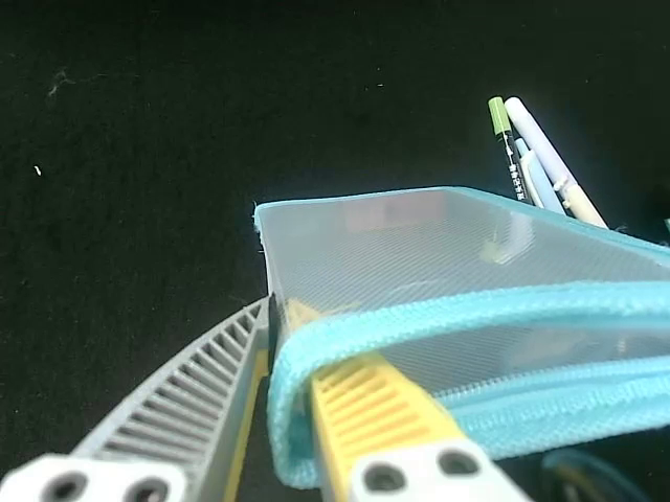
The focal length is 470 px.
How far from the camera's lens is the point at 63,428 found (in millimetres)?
271

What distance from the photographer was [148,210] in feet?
1.00

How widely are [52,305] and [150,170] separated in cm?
10.1

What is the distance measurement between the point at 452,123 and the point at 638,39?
153 mm

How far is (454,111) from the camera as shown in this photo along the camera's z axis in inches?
12.69

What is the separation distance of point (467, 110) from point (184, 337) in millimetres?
234

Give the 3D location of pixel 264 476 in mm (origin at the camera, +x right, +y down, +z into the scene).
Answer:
(-33, 129, 266)

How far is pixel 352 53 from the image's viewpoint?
0.33m

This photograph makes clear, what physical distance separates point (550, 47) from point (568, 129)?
0.06m

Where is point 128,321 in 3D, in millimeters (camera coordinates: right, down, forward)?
(-117, 46, 286)

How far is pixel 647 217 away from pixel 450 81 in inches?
6.15

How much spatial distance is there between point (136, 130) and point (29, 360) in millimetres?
156

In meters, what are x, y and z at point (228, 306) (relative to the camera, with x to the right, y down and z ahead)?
(-0.057, 0.037, 0.288)

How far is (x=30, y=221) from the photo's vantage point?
301 mm

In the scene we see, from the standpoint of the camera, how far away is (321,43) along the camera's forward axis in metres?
0.33

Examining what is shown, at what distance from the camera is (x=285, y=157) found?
0.31m

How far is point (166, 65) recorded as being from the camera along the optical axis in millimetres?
327

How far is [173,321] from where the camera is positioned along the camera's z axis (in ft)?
0.94
